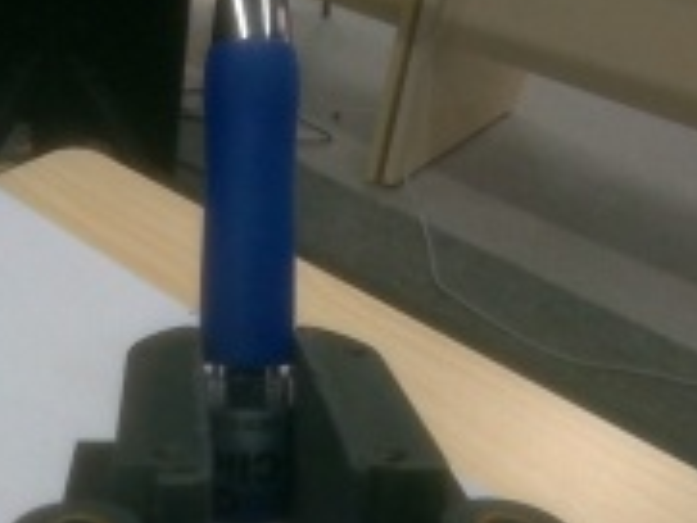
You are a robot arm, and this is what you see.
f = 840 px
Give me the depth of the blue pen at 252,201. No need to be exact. 0.08m
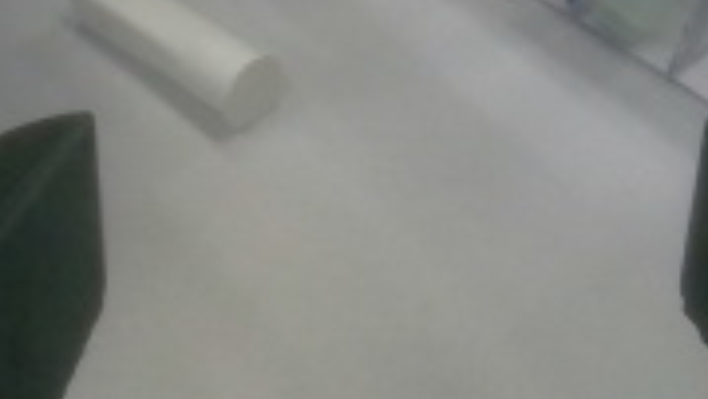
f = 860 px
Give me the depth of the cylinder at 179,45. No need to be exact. 0.28m
